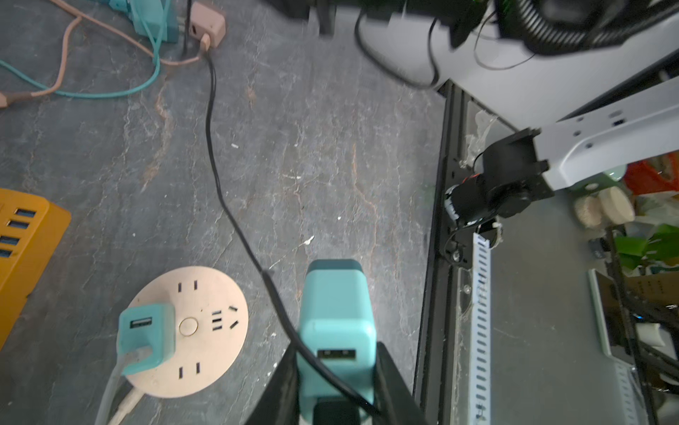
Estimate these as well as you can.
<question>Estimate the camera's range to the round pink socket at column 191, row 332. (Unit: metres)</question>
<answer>0.210 metres</answer>
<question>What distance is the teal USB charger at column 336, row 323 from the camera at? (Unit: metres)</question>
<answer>0.074 metres</answer>
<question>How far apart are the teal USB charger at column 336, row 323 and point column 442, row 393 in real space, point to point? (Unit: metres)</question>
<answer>0.334 metres</answer>
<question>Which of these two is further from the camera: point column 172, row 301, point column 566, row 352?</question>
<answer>Point column 566, row 352</answer>
